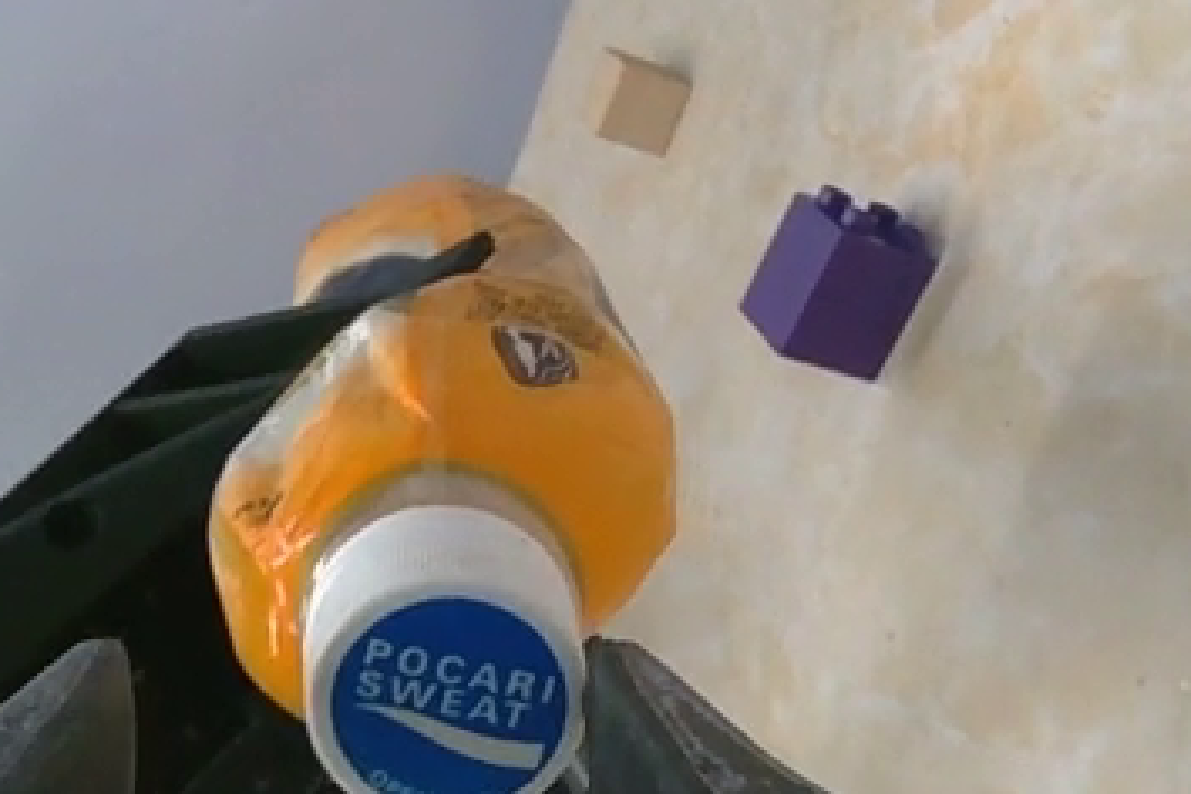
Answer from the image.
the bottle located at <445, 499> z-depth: 166 mm.
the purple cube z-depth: 389 mm.
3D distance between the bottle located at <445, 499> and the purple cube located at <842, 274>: 256 mm.
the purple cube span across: 43 mm.
